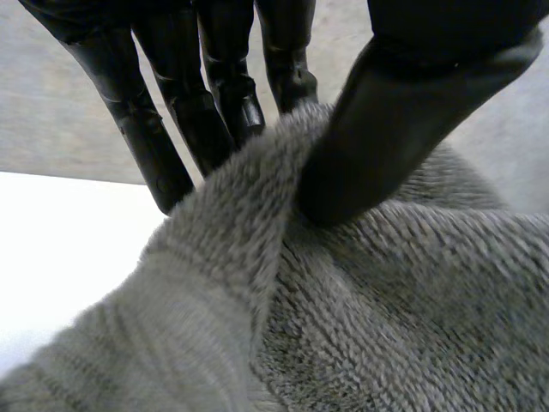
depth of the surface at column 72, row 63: 20 inches
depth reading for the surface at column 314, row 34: 24 inches
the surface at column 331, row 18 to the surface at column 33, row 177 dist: 23 inches
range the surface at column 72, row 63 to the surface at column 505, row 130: 40 inches
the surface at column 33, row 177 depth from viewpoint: 21 inches
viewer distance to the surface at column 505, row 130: 35 inches
